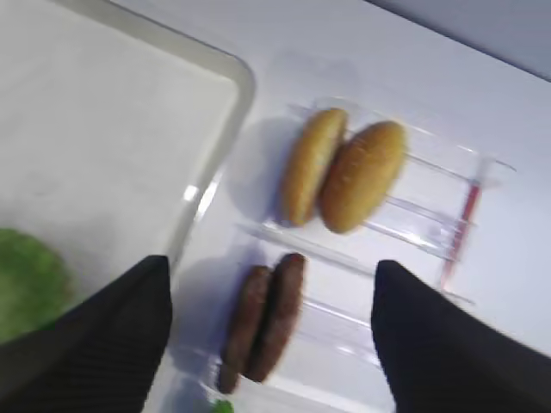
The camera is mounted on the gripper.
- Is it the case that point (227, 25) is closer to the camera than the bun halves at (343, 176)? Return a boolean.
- false
